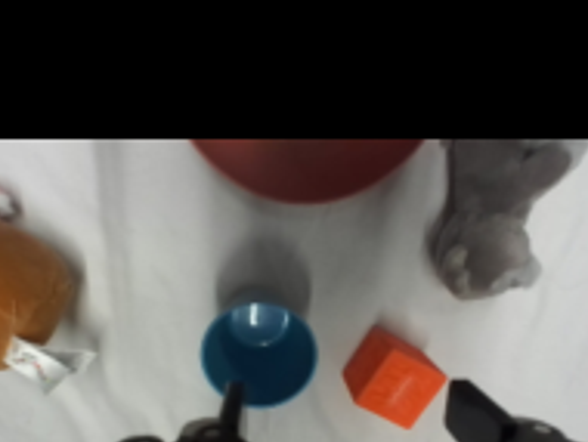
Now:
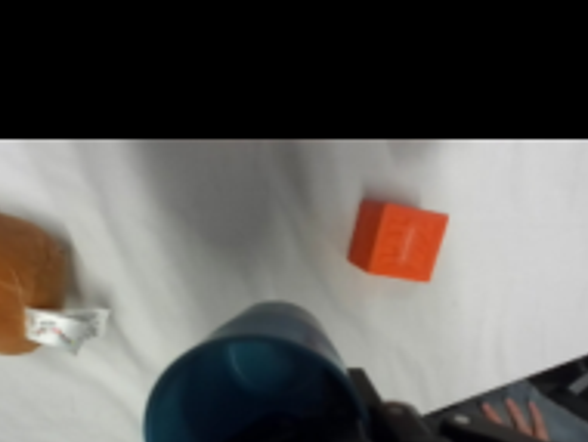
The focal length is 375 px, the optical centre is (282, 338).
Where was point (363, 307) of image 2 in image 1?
[342, 419]
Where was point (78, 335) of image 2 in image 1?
[56, 376]
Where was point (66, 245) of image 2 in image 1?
[78, 276]
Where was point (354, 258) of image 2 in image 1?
[348, 377]
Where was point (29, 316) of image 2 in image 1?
[13, 344]
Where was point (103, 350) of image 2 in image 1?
[78, 377]
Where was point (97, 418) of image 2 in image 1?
[48, 436]
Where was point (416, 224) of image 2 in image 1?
[415, 375]
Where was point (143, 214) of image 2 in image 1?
[163, 271]
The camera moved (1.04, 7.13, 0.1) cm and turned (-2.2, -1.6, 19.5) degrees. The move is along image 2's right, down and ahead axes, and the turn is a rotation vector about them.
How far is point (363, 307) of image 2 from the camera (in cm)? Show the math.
Match in image 1: (342, 419)
Lens distortion: small
Corrected for the turn = (342, 419) rotated by (2.2, 1.6, -19.5) degrees = (373, 378)
Parallax in y = 378 - 307 = 71 px
Pixels from centre = 378 - 338 = 40 px
Depth = (focal length × move down - pixels from centre × move ahead) / parallax = (375 × 7.13 - 40 × 0.1) / 71 = (2673.75 - 4) / 71 = 2669.75 / 71 = 37.6 cm
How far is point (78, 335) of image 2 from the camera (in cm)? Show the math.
Match in image 1: (56, 376)
Lens distortion: small
Corrected for the turn = (56, 376) rotated by (2.2, 1.6, -19.5) degrees = (94, 431)
Parallax in y = 431 - 335 = 96 px
Pixels from centre = 431 - 338 = 93 px
Depth = (focal length × move down - pixels from centre × move ahead) / parallax = (375 × 7.13 - 93 × 0.1) / 96 = (2673.75 - 9.3) / 96 = 2664.45 / 96 = 27.8 cm
